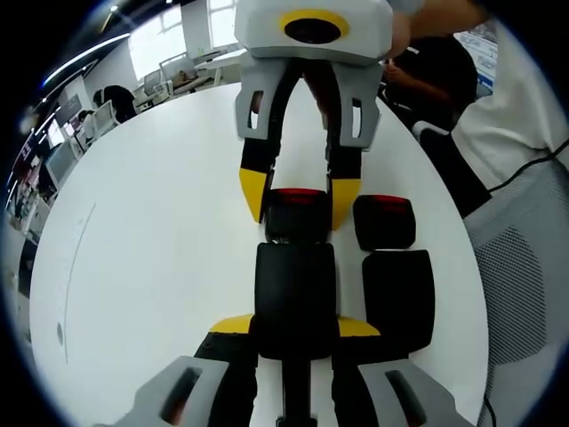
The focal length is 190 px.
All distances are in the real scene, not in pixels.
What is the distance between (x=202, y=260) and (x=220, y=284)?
27 millimetres

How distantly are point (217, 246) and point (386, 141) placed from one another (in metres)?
0.27

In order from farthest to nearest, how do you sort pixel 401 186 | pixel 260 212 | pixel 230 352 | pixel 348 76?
pixel 401 186 > pixel 260 212 > pixel 348 76 > pixel 230 352

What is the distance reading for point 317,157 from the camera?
20.8 cm

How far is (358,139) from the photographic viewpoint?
0.11 metres

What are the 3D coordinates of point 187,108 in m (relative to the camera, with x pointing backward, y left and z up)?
(-0.314, 0.234, 0.265)

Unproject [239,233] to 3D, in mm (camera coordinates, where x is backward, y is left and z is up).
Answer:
(-158, 45, -6)

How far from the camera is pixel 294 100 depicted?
300 mm

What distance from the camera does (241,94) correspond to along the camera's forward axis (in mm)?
100

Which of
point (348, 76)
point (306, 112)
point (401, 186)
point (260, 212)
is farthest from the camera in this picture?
point (306, 112)

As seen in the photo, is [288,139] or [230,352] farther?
[288,139]

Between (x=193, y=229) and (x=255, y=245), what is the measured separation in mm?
63

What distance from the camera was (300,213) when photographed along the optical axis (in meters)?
0.14

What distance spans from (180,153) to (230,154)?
0.08m

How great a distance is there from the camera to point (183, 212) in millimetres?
169

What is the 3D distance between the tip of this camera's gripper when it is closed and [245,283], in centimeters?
4.6

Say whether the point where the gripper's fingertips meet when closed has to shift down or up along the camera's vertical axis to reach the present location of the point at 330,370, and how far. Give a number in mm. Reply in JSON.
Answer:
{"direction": "down", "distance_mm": 44}

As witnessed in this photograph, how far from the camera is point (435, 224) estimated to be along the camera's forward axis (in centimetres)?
16.5

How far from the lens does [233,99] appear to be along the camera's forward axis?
1.034 ft

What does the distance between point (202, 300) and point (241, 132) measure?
0.13 m

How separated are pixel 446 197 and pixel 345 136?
0.19m

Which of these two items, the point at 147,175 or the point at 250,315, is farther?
the point at 147,175

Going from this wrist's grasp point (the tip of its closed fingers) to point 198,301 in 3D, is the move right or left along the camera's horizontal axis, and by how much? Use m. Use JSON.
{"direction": "left", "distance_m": 0.076}

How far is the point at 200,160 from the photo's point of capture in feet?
0.68

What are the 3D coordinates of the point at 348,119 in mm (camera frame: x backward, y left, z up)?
(-106, -37, 70)

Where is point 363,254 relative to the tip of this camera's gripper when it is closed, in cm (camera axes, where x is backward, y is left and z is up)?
(-3.3, -5.6, 3.5)
